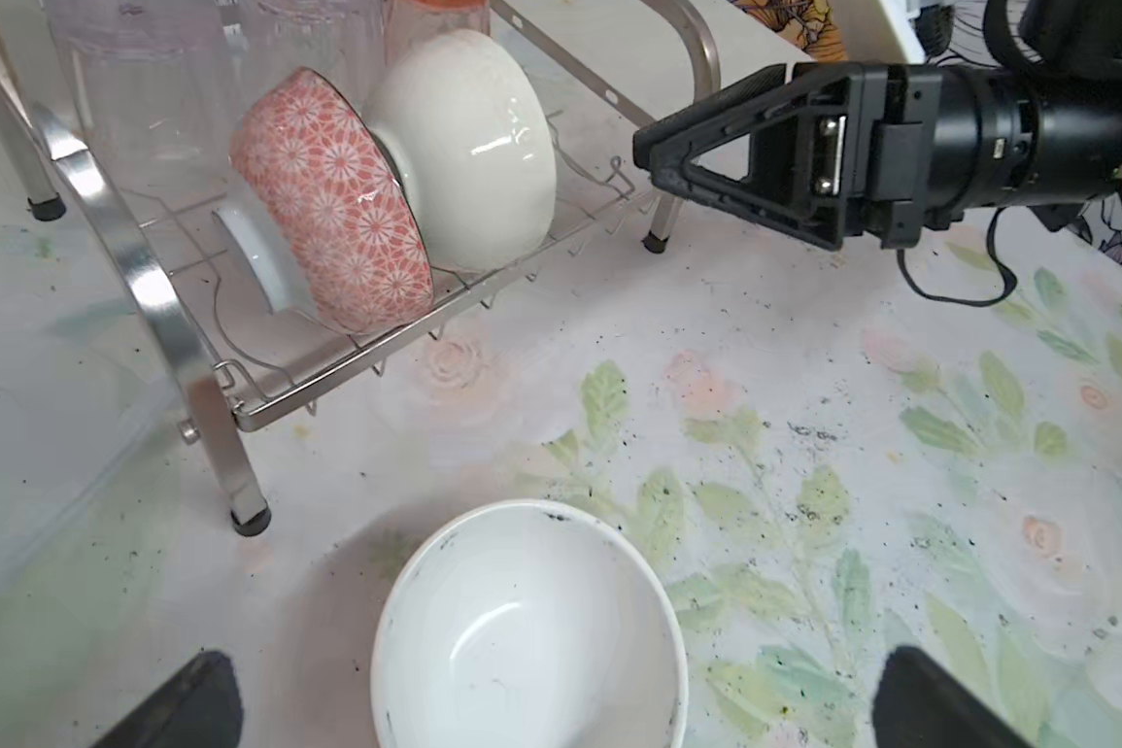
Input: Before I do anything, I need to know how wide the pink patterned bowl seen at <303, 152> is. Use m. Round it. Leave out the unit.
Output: 0.07
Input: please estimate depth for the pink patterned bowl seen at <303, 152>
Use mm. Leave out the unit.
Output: 248
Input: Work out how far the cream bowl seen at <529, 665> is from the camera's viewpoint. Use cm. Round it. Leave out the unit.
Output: 29
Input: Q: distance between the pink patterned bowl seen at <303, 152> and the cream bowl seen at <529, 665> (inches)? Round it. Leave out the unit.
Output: 9
